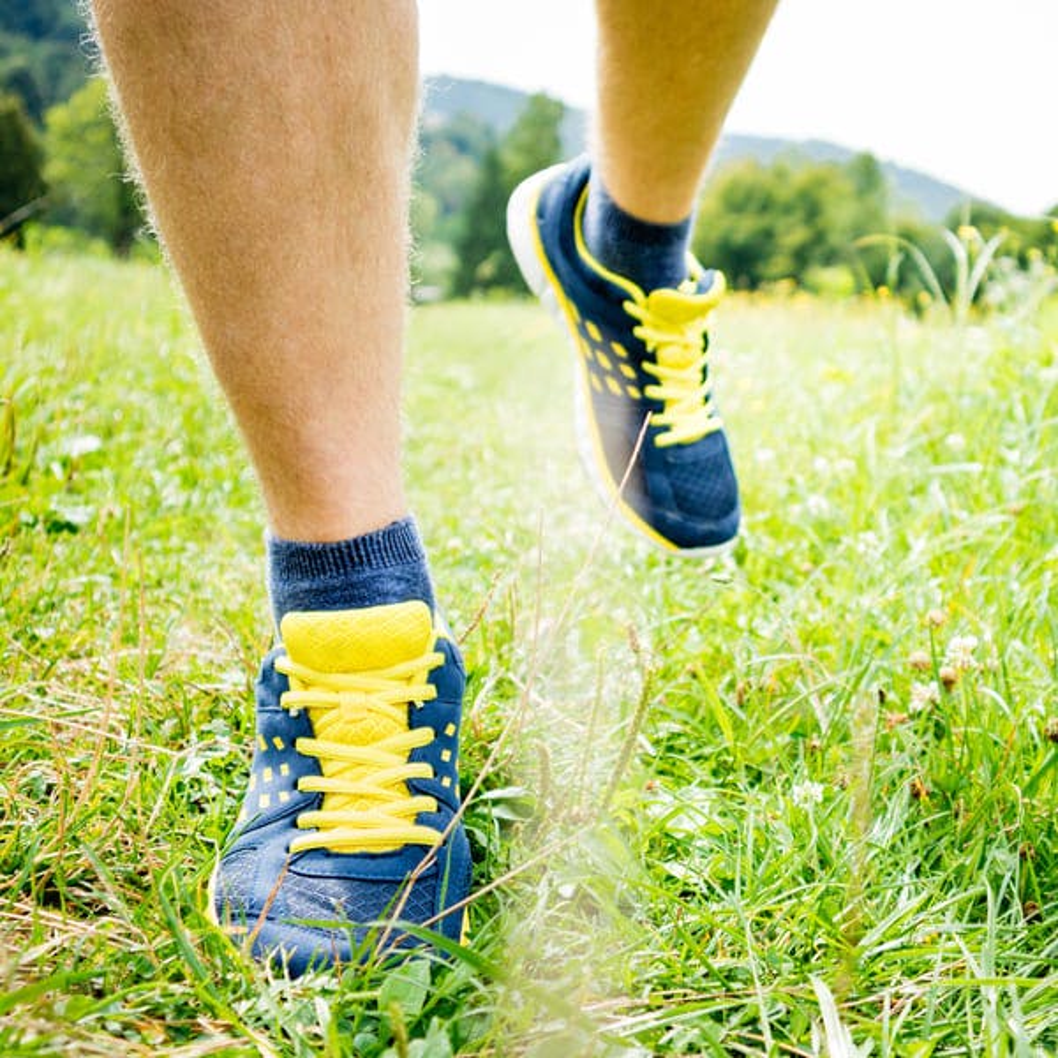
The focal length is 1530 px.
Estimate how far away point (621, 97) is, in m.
0.889
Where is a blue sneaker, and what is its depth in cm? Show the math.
Pixel: (632, 371)
Opposite edges: (543, 173), (713, 551)
Apparent span = sqrt((713 - 543)**2 + (551 - 173)**2) = 414 px
Real span ~ 26.1 cm
Depth = focal length * real span / apparent span = 1530 * 26.1 / 414 = 96.5 cm
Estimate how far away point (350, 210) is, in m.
0.715
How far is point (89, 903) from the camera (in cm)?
71.5
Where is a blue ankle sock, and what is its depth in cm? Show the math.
Pixel: (350, 572)
Opposite edges: (268, 581), (425, 563)
Apparent span = sqrt((425 - 268)**2 + (581 - 563)**2) = 158 px
Real span ~ 7.7 cm
Depth = focal length * real span / apparent span = 1530 * 7.7 / 158 = 74.6 cm
